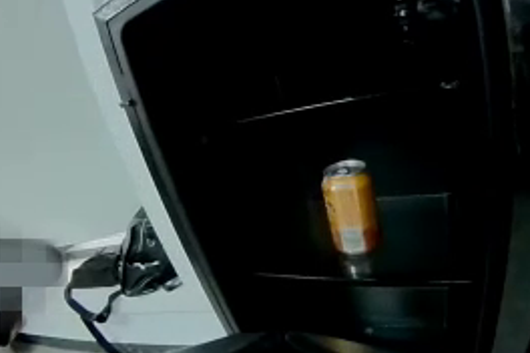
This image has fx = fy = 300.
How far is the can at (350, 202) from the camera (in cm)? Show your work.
Actual size ~ 12.5 cm
Endpoints: (342, 161), (360, 253)
Size in pixels = sqrt((360 - 342)**2 + (253 - 161)**2) = 94 px
Depth = focal length * actual size / size in pixels = 300 * 12.5 / 94 = 39.9 cm
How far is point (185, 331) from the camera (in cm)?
103.6
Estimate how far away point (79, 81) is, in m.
0.74
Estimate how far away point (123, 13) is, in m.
0.27
